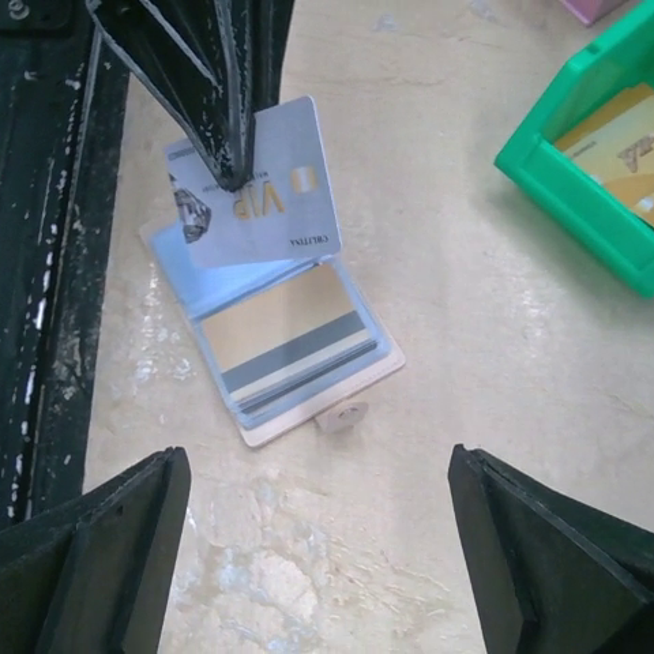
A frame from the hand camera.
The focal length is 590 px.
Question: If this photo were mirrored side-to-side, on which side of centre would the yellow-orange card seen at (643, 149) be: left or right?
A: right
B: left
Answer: B

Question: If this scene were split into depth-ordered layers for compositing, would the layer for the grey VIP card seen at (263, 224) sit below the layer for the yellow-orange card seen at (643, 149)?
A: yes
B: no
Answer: B

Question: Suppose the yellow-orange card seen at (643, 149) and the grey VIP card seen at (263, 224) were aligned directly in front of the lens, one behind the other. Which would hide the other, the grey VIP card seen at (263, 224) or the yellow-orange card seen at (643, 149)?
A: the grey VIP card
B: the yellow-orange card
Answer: A

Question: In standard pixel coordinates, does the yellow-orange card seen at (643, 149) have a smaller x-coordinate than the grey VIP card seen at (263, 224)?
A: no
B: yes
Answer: A

